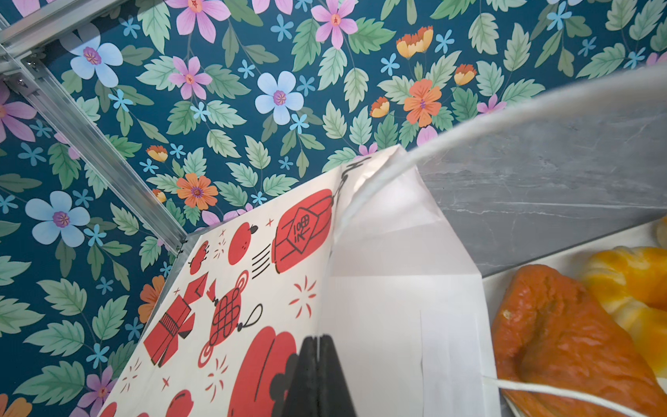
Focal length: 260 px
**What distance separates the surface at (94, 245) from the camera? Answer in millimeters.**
About 439 mm

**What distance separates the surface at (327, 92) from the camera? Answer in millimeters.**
About 474 mm

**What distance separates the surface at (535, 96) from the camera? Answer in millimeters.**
About 516 mm

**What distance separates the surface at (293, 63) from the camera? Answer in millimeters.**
About 441 mm

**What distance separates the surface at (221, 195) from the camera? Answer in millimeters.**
About 564 mm

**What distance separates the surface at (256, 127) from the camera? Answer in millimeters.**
About 492 mm

